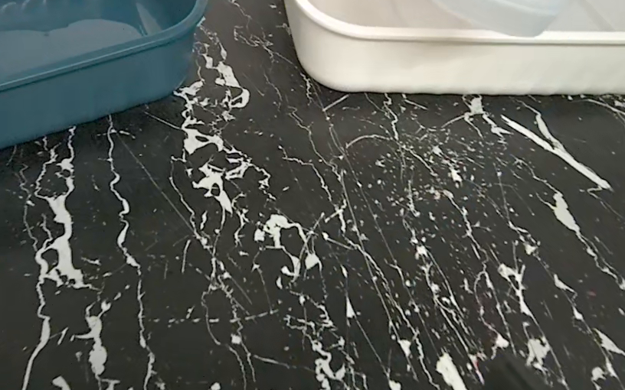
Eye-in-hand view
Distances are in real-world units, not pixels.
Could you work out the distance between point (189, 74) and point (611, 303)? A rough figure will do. The estimated distance from point (611, 303) to point (189, 74) is 309 millimetres.
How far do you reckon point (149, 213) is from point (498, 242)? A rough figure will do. Taking depth into account, point (149, 213) and point (498, 242) are 218 millimetres apart.
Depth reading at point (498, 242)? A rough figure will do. The z-distance from the camera to point (498, 242) is 352 millimetres.
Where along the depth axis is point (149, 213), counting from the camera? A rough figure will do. From the viewpoint of this photo, point (149, 213) is 318 millimetres away.
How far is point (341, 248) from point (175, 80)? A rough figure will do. Point (341, 248) and point (175, 80) are 156 millimetres apart.
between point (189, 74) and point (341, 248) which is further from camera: Given point (189, 74) and point (341, 248), the farther one from the lens is point (189, 74).
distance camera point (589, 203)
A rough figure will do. The range from the camera to point (589, 203) is 384 millimetres.
